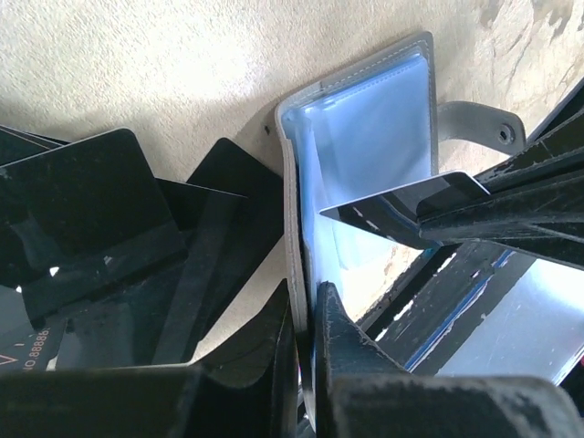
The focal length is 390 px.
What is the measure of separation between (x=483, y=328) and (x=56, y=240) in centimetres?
34.1

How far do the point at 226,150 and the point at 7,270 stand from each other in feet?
0.25

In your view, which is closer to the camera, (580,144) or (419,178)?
(580,144)

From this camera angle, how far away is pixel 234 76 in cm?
14.1

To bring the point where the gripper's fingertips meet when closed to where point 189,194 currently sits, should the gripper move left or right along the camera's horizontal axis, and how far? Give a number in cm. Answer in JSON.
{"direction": "left", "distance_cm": 4.5}

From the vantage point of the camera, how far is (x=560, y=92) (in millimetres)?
249

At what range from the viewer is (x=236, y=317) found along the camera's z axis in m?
0.19

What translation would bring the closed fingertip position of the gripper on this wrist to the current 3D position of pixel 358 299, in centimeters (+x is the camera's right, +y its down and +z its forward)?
(3.4, 2.4, 9.1)

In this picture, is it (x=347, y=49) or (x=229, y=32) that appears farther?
(x=347, y=49)

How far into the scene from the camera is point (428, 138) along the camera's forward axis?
0.598ft

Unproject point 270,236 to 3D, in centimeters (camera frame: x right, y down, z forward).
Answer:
(-0.9, 0.8, 18.1)

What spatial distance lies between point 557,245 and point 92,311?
0.577ft

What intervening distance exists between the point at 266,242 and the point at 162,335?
2.34 inches

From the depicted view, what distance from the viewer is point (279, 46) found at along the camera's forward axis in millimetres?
143

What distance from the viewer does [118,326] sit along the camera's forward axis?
0.16 meters

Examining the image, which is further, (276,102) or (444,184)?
(276,102)

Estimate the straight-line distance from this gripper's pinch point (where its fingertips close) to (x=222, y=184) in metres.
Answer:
0.05

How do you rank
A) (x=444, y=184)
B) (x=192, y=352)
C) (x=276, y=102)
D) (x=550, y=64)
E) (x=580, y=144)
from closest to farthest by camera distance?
(x=580, y=144), (x=444, y=184), (x=276, y=102), (x=192, y=352), (x=550, y=64)

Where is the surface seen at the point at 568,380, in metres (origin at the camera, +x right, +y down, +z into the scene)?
(0.617, 0.361, 0.808)

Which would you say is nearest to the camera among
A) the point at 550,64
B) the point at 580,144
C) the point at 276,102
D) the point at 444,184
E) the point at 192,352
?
the point at 580,144

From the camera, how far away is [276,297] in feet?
0.39

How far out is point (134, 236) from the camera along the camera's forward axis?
5.36 inches

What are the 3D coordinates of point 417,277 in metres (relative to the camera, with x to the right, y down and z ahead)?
(0.086, 0.040, 0.261)

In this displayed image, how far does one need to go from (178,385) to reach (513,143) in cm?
18.1

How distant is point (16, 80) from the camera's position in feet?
0.37

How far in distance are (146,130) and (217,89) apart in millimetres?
28

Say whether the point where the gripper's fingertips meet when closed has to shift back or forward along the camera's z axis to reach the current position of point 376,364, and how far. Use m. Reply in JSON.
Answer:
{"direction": "back", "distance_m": 0.077}
